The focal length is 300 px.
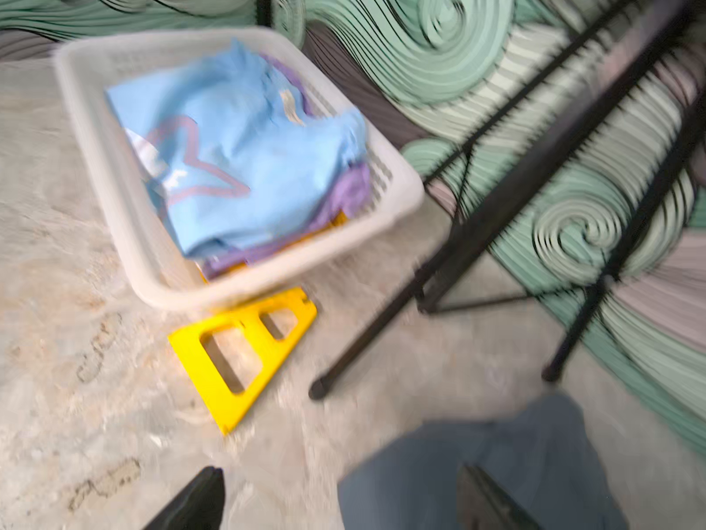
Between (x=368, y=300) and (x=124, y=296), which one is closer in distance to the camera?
(x=124, y=296)

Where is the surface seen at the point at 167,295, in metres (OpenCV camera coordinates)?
(-0.140, 0.022, 0.214)

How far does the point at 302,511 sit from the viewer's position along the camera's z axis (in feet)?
0.785

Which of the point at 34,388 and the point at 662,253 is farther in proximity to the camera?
the point at 662,253

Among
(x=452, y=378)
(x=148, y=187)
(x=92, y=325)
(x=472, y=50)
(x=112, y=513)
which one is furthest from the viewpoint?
(x=472, y=50)

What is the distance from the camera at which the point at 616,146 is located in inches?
13.54

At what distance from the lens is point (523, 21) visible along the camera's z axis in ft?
1.147

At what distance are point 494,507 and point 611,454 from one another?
431mm

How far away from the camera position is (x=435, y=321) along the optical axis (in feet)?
1.204

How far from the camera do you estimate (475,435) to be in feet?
0.989

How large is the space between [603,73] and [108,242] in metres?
0.397

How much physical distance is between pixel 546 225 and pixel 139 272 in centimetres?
46.7

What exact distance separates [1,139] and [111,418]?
333mm

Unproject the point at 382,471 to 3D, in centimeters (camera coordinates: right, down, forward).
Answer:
(2.5, 16.4, 25.6)

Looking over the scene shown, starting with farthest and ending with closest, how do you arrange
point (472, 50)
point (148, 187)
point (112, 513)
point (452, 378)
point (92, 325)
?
point (472, 50)
point (452, 378)
point (148, 187)
point (92, 325)
point (112, 513)

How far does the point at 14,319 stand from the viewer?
0.240 meters

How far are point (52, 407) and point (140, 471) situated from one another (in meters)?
0.086

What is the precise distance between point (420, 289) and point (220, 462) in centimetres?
20.8

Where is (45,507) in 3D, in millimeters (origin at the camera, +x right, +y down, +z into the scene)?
(-221, 162, 199)

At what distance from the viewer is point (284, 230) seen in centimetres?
29.4

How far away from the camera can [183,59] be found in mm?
380

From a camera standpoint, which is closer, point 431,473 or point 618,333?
point 431,473

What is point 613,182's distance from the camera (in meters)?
0.357
